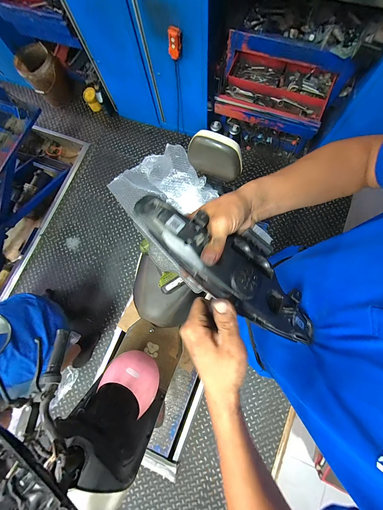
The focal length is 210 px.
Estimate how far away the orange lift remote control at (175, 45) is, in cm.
110.6
